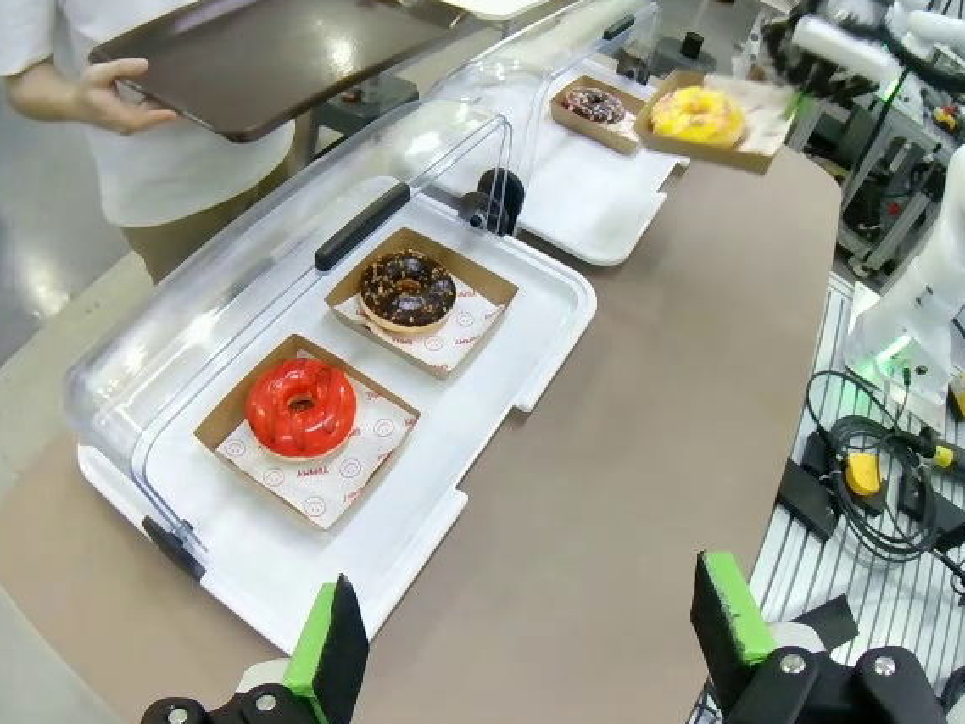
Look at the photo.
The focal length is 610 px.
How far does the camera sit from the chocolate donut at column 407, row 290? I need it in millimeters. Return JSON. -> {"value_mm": 576}
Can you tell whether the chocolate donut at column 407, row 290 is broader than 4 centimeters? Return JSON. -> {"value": true}
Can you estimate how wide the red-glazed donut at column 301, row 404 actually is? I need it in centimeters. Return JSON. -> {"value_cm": 8.9}
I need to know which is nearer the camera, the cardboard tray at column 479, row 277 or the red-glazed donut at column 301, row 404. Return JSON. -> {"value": "red-glazed donut"}
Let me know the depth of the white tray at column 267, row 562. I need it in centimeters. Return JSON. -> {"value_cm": 45.0}
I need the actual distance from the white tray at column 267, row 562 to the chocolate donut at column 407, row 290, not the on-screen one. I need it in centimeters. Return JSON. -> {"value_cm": 28.0}
